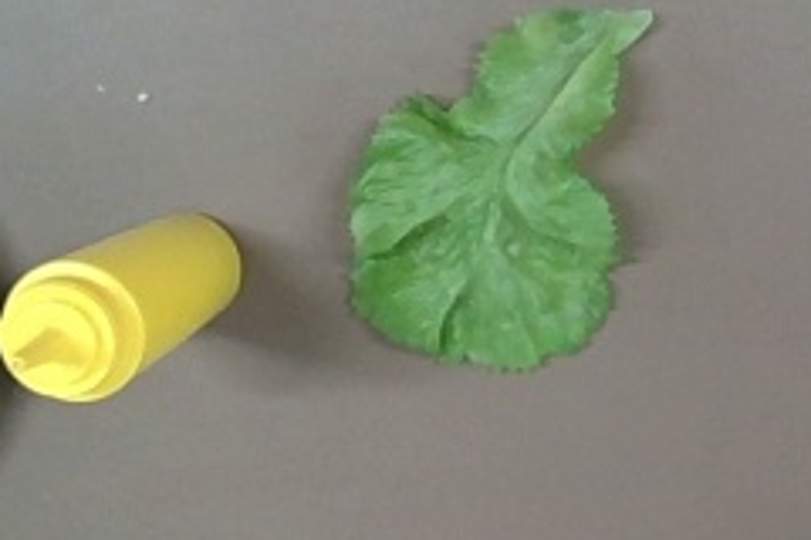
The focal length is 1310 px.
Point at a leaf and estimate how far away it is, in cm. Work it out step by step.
Pixel: (481, 234)
Endpoints: (464, 360), (514, 26)
Size in the image = sqrt((514 - 464)^2 + (360 - 26)^2) = 338 px
True size ≈ 14.2 cm
Depth = focal length * true size / size in the image = 1310 * 14.2 / 338 = 55.0 cm
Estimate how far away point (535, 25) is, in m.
0.539
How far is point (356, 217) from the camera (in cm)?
54.2
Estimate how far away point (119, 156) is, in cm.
55.7
